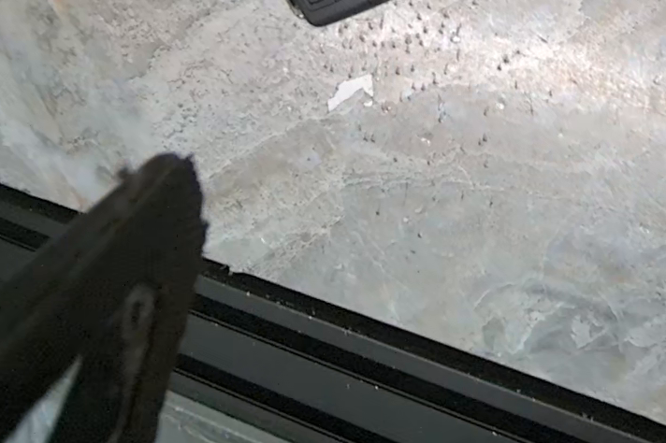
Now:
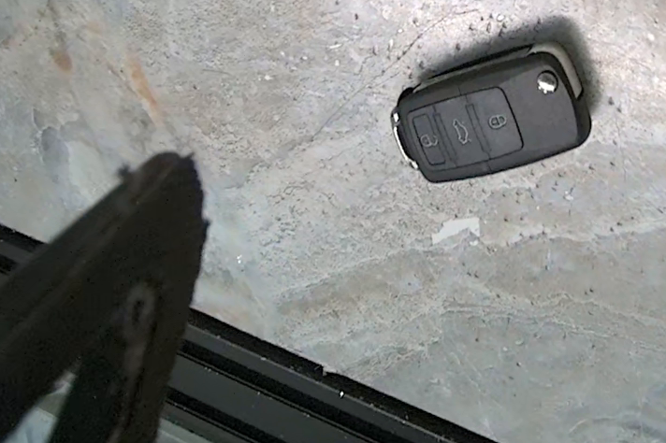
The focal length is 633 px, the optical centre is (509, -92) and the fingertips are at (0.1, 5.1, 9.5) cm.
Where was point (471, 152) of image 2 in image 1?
out of view
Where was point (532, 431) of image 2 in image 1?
[438, 311]
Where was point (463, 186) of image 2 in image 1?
[351, 37]
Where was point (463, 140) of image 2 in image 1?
out of view
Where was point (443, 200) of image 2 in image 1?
[336, 60]
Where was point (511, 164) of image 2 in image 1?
out of view
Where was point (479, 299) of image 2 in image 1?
[377, 166]
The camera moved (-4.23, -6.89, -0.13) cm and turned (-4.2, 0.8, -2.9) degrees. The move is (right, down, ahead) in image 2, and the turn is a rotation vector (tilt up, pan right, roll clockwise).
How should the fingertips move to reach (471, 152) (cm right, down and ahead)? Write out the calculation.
Same point in image 1: out of view, so can't triangulate
Depth: about 19.9 cm
Right of the camera: about -1.2 cm
Down from the camera: about 7.2 cm
Offset = (right, down, depth) - fingertips = (-1.2, 7.2, 19.9) - (0.1, 5.1, 9.5) = (-1.3, 2.1, 10.4) cm
Between the fingers? no
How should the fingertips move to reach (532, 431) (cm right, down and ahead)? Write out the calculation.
Same point in image 1: (438, 311)
Lens distortion: small
With the camera's turn undone = (438, 311) rotated by (4.2, -0.8, 2.9) degrees = (414, 245)
Disparity in y = 245 - 431 = -186 px
Pixels from centre = 245 - (-92) = 337 px
Depth = (focal length * move down - pixels from centre * move ahead) / disparity = (633 * (-6.89) - 337 * (-0.13)) / (-186) = (-4361.37 - (-43.81)) / (-186) = -4317.56 / (-186) = 23.2 cm
Right of the camera: about 0.8 cm
Down from the camera: about 17.9 cm
Offset = (right, down, depth) - fingertips = (0.8, 17.9, 23.2) - (0.1, 5.1, 9.5) = (0.7, 12.8, 13.7) cm
Between the fingers? no
